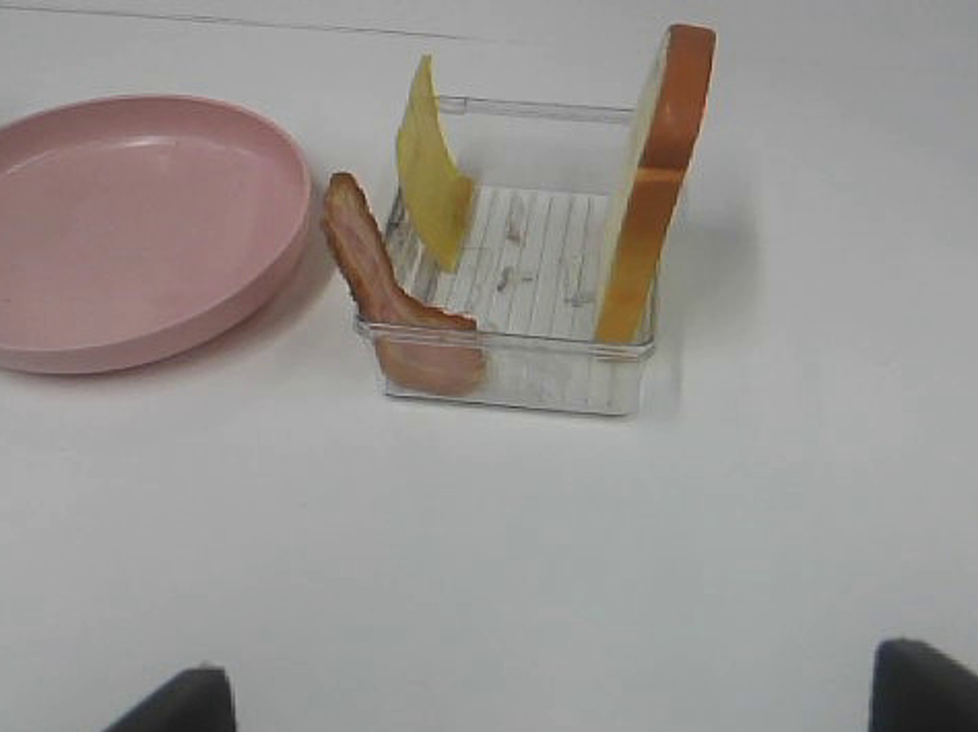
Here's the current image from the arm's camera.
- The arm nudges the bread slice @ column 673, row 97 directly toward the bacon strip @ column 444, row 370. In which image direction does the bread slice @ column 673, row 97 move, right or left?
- Left
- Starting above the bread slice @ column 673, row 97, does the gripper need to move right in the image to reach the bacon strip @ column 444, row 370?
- No
